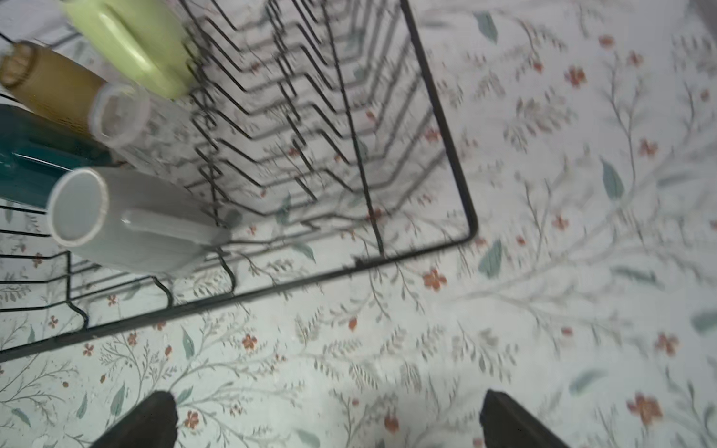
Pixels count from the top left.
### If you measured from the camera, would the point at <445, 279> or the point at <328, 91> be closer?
The point at <445, 279>.

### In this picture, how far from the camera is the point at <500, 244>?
28.4 cm.

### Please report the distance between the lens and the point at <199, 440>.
28.8 cm.

